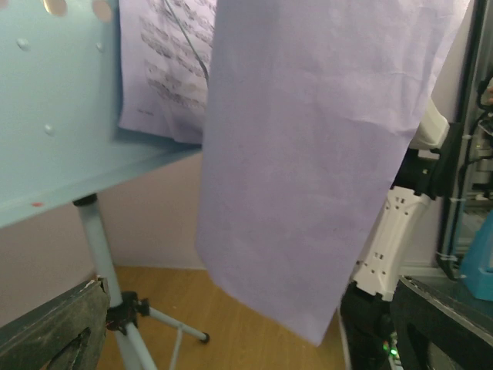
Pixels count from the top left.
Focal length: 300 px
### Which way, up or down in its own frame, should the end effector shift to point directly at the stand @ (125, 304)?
down

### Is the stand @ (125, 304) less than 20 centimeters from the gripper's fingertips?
nope

